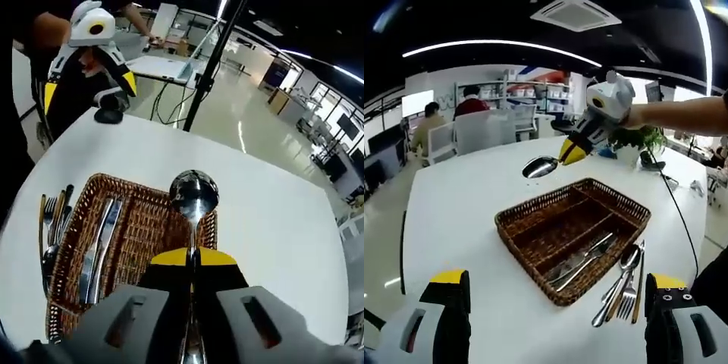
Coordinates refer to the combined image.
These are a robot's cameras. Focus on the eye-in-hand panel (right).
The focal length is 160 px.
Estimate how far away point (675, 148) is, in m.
2.63
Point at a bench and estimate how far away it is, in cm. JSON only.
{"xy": [460, 220], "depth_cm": 39.1}
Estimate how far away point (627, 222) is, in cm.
37.8
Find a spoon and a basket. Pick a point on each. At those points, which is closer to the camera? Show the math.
Spoon: pixel (539, 167), depth ≈ 27.4 cm
Basket: pixel (534, 254), depth ≈ 32.6 cm
Depths: 27.4 < 32.6
Answer: spoon
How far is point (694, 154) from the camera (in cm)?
218.9
